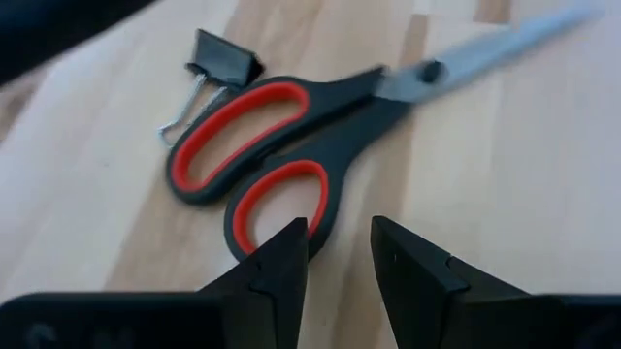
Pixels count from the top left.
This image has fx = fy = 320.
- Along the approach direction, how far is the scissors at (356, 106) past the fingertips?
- Along the tool axis, the scissors at (356, 106) sits beyond the tool tip by 39 mm.
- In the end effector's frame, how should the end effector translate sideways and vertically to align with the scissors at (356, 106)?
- Aligning the claw with the scissors at (356, 106) in the tool frame takes 8 mm to the right and 39 mm up.
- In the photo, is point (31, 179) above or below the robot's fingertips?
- Point (31, 179) appears above the robot's fingertips in the photo.
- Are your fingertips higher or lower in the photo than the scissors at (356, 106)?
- In the photo, the fingertips appear lower than the scissors at (356, 106).
